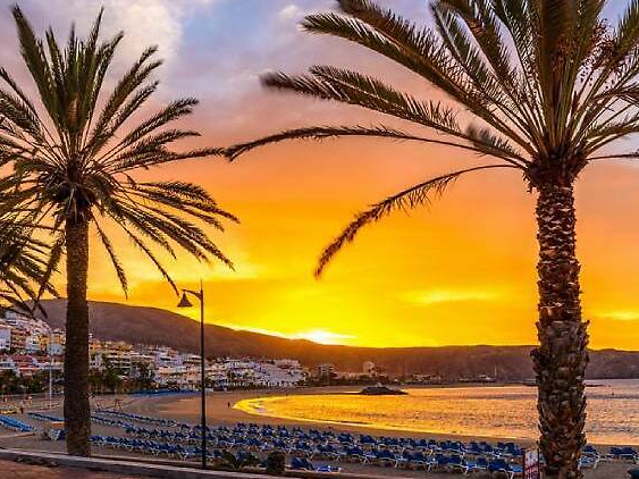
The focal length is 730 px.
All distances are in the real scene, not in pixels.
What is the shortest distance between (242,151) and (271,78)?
4.33 ft

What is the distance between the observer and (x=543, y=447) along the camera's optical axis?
9.01 metres

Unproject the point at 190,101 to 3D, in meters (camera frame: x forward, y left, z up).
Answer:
(15.26, 2.73, 2.91)

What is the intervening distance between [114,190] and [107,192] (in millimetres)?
437

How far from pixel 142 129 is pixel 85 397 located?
5525mm

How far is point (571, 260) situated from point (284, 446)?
2086cm

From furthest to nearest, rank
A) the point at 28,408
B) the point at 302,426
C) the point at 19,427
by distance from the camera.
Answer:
the point at 28,408, the point at 302,426, the point at 19,427

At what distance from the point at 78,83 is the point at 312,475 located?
9451 mm

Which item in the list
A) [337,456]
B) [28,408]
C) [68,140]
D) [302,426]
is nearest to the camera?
[68,140]

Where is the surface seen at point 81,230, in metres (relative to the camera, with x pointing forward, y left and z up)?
(14.57, 4.82, 0.17)

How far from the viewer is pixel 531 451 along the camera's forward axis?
8.28 metres

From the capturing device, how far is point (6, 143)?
13.7 meters

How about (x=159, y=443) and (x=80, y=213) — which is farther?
(x=159, y=443)

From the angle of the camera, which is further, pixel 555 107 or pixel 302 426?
pixel 302 426

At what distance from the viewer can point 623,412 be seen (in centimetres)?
8110

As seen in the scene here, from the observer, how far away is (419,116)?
9.60 meters

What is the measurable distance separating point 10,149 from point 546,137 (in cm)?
997

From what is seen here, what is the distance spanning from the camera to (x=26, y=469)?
37.6 ft

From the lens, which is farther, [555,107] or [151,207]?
[151,207]

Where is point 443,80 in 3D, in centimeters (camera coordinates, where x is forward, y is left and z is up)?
(945, -159, 206)

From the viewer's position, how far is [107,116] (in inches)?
572

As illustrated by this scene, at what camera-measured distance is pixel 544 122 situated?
29.4ft

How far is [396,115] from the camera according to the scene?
9.70 metres
